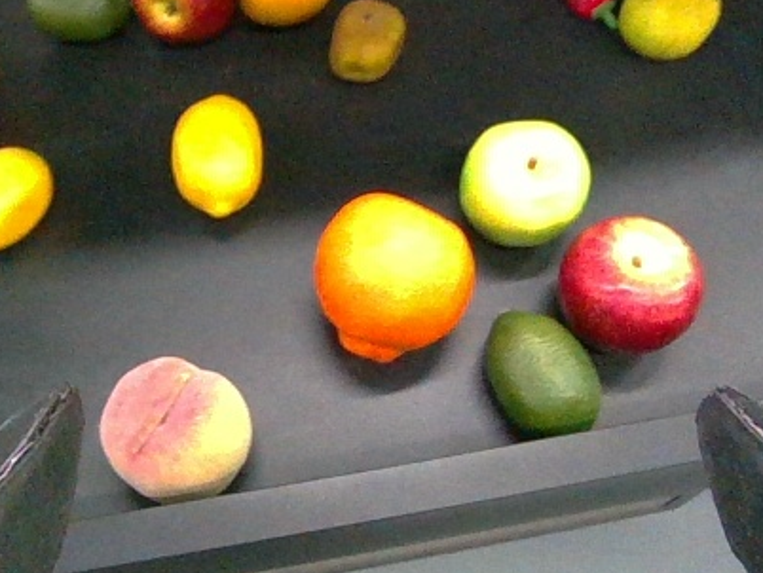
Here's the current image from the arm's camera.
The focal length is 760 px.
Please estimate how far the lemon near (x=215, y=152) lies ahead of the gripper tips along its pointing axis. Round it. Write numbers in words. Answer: thirty-nine centimetres
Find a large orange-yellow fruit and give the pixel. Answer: (x=391, y=272)
